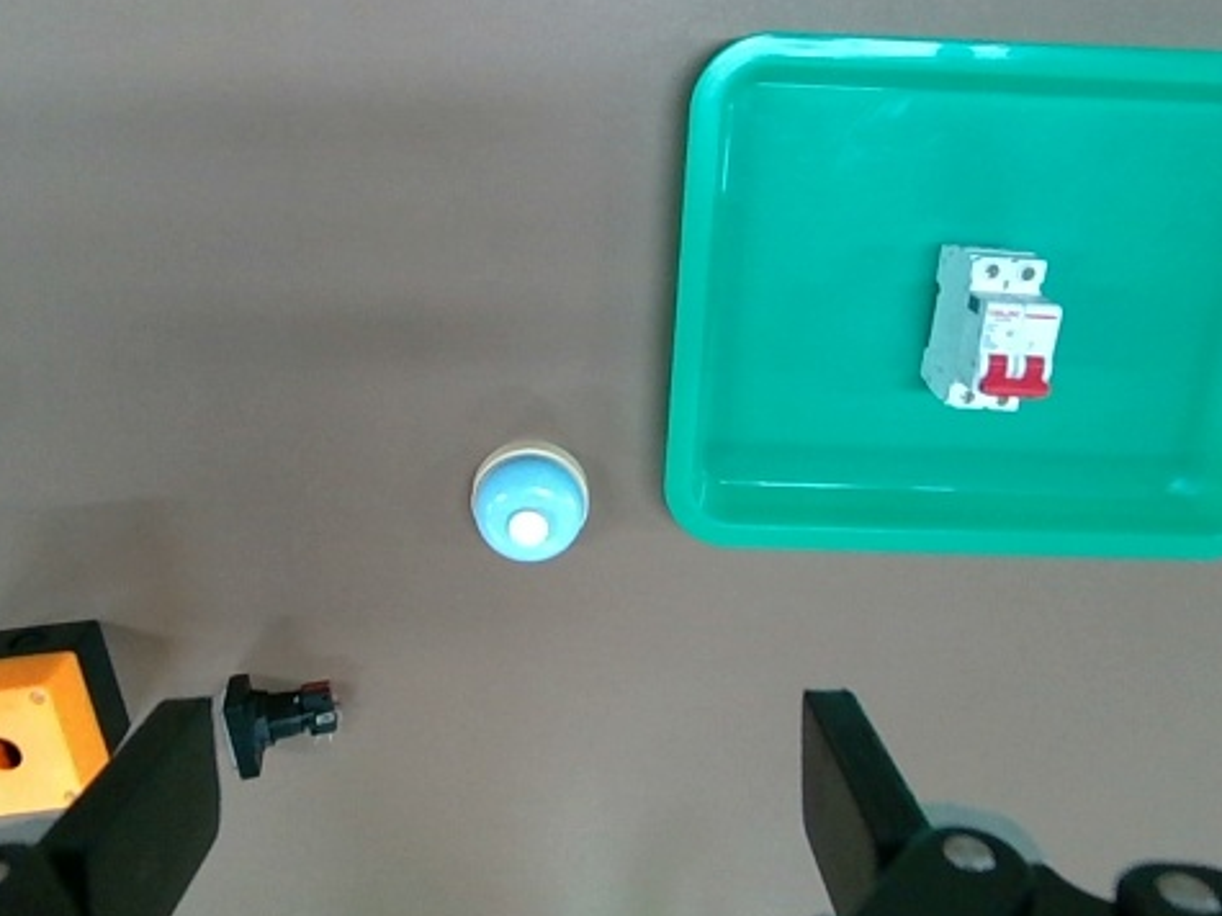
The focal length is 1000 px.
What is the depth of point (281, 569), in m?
0.567
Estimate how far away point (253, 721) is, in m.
0.565
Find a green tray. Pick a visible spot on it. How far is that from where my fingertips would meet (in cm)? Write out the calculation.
Where the fingertips would meet: at (509, 711), depth ≈ 16.4 cm
Green tray: at (1189, 189), depth ≈ 50.3 cm
Ahead = object depth − fingertip depth = 50.3 − 16.4 = 33.9 cm
Right of the fingertips ≈ 32.4 cm
Down from the fingertips ≈ -14.1 cm
Distance = √(ahead² + right² + down²) = √(33.9² + 32.4² + (-14.1)²) = 49.0 cm
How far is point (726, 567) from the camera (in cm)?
56.8
